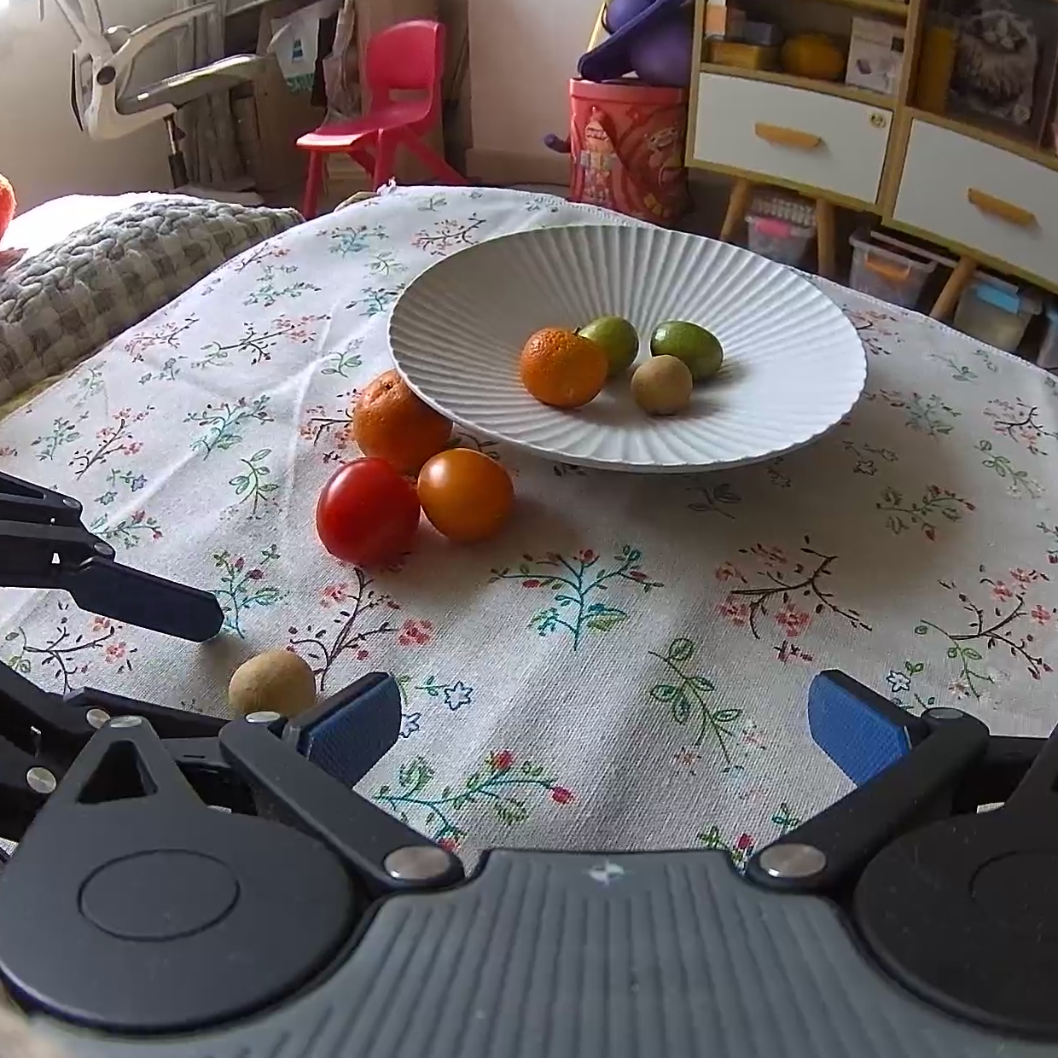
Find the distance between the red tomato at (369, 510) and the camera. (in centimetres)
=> Looks like 20.1 cm.
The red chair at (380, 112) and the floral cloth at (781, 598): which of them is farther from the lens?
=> That would be the red chair.
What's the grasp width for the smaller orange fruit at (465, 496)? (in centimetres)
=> Approximately 3.2 cm.
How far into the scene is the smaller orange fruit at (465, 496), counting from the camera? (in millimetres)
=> The depth is 210 mm.
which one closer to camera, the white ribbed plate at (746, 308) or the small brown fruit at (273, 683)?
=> The small brown fruit.
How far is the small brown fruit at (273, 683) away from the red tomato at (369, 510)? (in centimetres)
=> About 6.7 cm.
